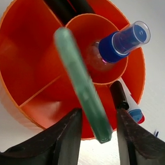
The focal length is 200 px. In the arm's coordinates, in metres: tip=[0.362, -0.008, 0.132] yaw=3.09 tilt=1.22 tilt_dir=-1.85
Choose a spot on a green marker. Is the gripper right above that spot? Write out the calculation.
Green marker: at (75, 69)
Going straight down, the gripper lands at: (51, 124)
Gap right in the picture ≈ -0.030 m (measured parallel to the ground, though from here the point appears right of the landing spot)
Gap up in the picture ≈ 0.019 m
Picture right, in the arm's axes = (cos(yaw), sin(yaw)) = (cos(3.09), sin(3.09)) = (-0.999, 0.052)
Picture up, in the arm's axes = (-sin(yaw), cos(yaw)) = (-0.052, -0.999)
Move = gap right · picture right + gap up · picture up = -0.030 · (-0.999, 0.052) + 0.019 · (-0.052, -0.999) = (0.029, -0.021) m
Goal = tip + move = (0.362, -0.008) + (0.029, -0.021) = (0.391, -0.029) m
Distance to move = √(0.029² + (-0.021)²) = 0.036 m
Lined up (within 0.02 m)? 0.036 ≥ 0.02, so no
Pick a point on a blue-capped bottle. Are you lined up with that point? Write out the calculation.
Blue-capped bottle: at (120, 44)
Going straight down, the gripper lands at: (51, 124)
Gap right in the picture ≈ 0.006 m
Gap up in the picture ≈ 0.048 m
Picture right, in the arm's axes = (cos(yaw), sin(yaw)) = (cos(3.09), sin(3.09)) = (-0.999, 0.052)
Picture up, in the arm's axes = (-sin(yaw), cos(yaw)) = (-0.052, -0.999)
Move = gap right · picture right + gap up · picture up = 0.006 · (-0.999, 0.052) + 0.048 · (-0.052, -0.999) = (-0.008, -0.048) m
Goal = tip + move = (0.362, -0.008) + (-0.008, -0.048) = (0.354, -0.056) m
Distance to move = √((-0.008)² + (-0.048)²) = 0.049 m
Lined up (within 0.02 m)? 0.049 ≥ 0.02, so no
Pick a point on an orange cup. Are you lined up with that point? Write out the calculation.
Orange cup: at (19, 62)
Going straight down, the gripper lands at: (51, 124)
Gap right in the picture ≈ -0.047 m
Gap up in the picture ≈ 0.071 m
Picture right, in the arm's axes = (cos(yaw), sin(yaw)) = (cos(3.09), sin(3.09)) = (-0.999, 0.052)
Picture up, in the arm's axes = (-sin(yaw), cos(yaw)) = (-0.052, -0.999)
Move = gap right · picture right + gap up · picture up = -0.047 · (-0.999, 0.052) + 0.071 · (-0.052, -0.999) = (0.043, -0.073) m
Goal = tip + move = (0.362, -0.008) + (0.043, -0.073) = (0.405, -0.081) m
Distance to move = √(0.043² + (-0.073)²) = 0.085 m
Lined up (within 0.02 m)? 0.085 ≥ 0.02, so no
